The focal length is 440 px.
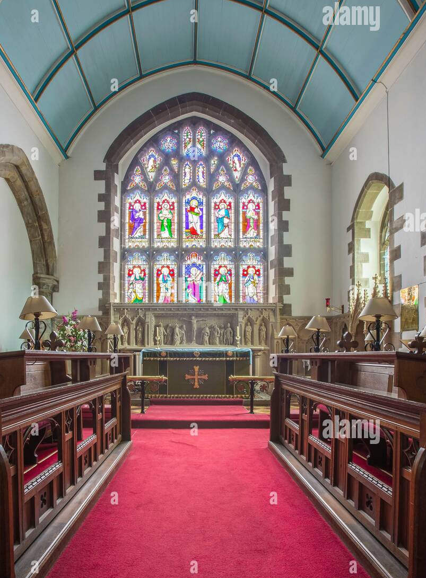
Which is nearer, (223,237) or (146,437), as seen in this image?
(146,437)

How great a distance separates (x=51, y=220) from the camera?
914 centimetres

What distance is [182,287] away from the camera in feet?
32.8

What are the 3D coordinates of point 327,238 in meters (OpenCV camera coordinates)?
(2.51, -1.10, 9.95)

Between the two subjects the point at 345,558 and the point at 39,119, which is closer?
the point at 345,558

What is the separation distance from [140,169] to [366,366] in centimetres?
783

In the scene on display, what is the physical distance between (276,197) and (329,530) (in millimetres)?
8247

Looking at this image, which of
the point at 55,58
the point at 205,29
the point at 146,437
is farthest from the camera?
the point at 205,29

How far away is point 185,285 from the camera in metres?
10.0

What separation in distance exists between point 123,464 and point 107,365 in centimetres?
509

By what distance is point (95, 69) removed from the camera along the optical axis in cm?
889

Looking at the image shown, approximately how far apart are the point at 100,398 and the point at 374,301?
2.46 metres

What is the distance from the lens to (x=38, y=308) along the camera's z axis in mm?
3517

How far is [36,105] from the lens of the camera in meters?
7.88

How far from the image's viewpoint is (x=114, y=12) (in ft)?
26.3

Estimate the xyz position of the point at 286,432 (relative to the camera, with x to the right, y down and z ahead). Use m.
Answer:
(0.73, 1.42, 4.30)

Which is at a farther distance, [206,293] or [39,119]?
[206,293]

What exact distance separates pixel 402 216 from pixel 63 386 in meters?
5.60

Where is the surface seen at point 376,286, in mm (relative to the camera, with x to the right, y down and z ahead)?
(2708, -33, 7433)

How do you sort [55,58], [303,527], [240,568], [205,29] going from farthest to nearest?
[205,29] > [55,58] > [303,527] > [240,568]

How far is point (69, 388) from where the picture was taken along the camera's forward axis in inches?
109

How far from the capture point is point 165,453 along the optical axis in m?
4.17

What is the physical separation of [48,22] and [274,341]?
691cm
